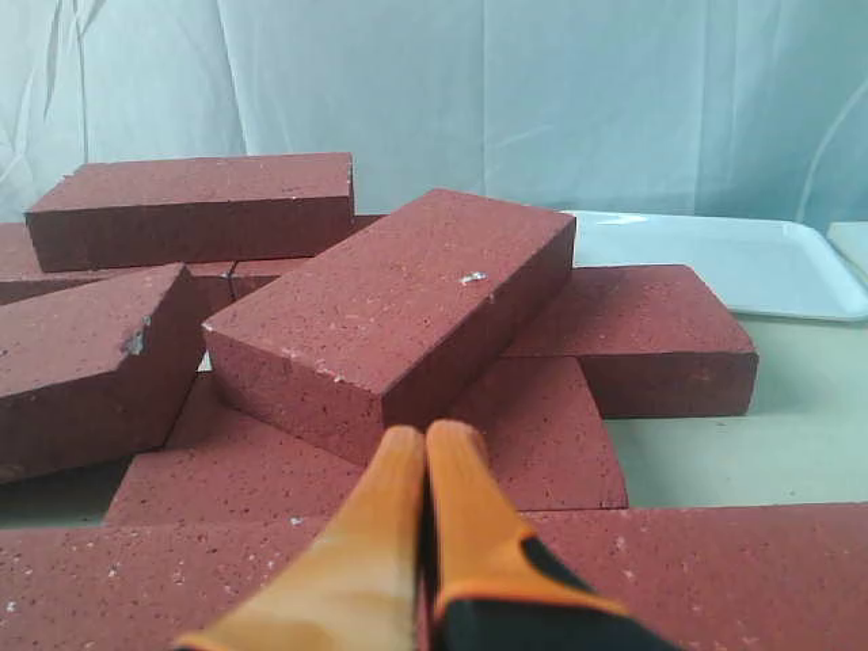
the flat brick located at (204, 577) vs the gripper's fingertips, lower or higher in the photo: lower
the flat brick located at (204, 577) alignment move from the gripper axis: left 4 inches / down 5 inches
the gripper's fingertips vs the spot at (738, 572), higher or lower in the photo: higher
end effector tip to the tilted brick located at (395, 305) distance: 10 inches
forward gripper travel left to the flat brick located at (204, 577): 4 inches
